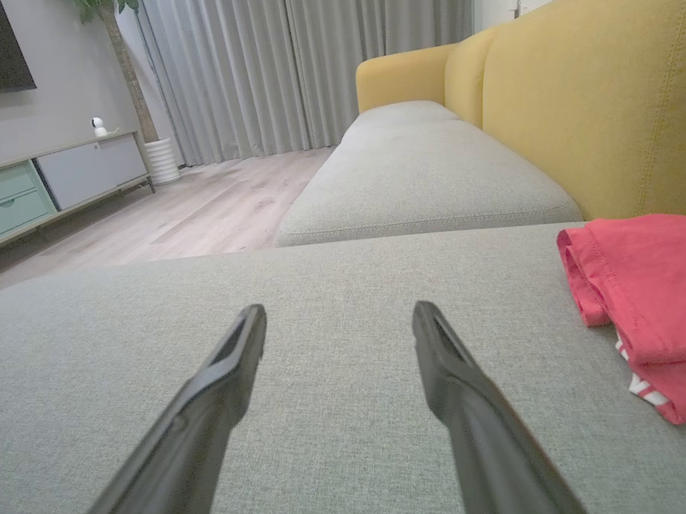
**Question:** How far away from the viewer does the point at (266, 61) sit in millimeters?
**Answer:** 3489 millimeters or so.

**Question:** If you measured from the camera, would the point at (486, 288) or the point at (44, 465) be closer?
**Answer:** The point at (44, 465) is closest.

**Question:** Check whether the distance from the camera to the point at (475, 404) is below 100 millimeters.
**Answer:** Yes

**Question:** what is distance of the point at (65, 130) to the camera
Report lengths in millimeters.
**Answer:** That's 2509 millimeters.

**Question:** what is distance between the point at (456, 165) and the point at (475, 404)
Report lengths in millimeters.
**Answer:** Straight line: 773 millimeters.

